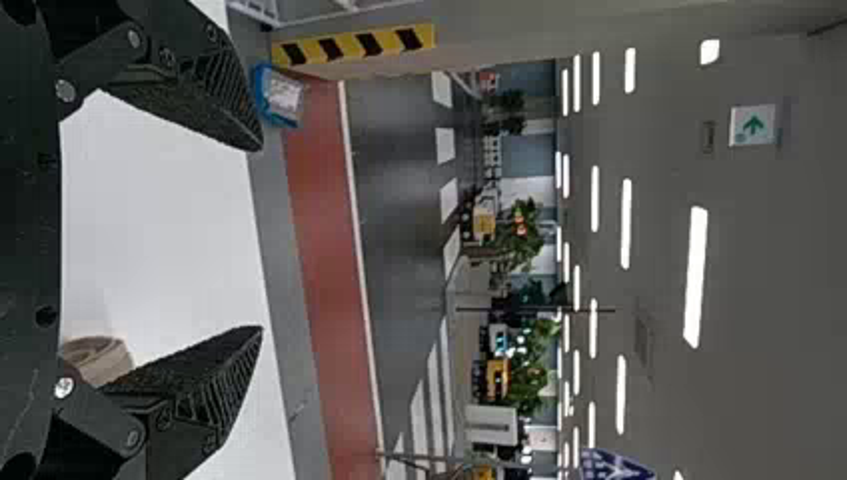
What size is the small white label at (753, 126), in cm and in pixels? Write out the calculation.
Physical size: about 22.1 cm
Opposite edges: (753, 107), (753, 145)
Size in pixels = 145 - 107 = 38 px
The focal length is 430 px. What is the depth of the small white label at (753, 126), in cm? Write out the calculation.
Depth = focal length * physical size / size in pixels = 430 * 22.1 / 38 = 250.1 cm
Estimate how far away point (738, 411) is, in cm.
313.8
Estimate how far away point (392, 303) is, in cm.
404.9
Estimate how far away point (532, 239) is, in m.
9.524
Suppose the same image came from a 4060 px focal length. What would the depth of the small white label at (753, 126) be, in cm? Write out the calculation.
Depth = focal length * physical size / size in pixels = 4060 * 22.1 / 38 = 2361.2 cm
